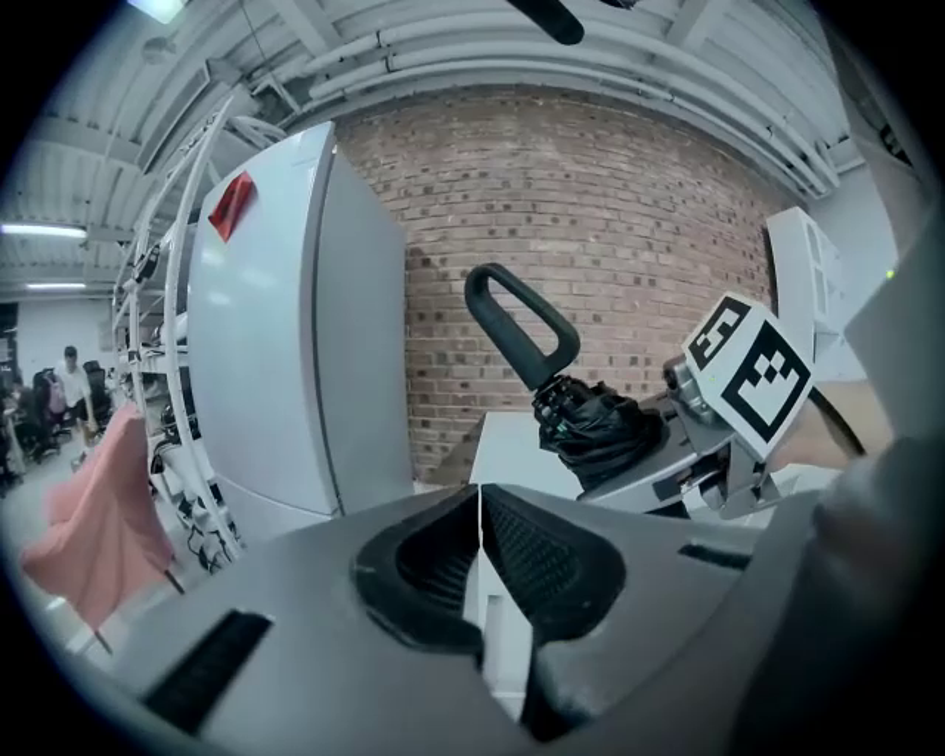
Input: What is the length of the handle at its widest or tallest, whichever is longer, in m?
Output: 0.11 metres
